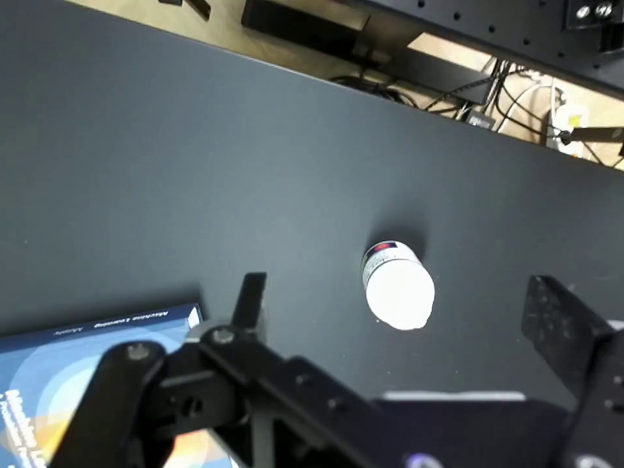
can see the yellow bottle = No
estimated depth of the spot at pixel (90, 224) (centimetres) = 46.3
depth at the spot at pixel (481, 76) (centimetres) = 115.8
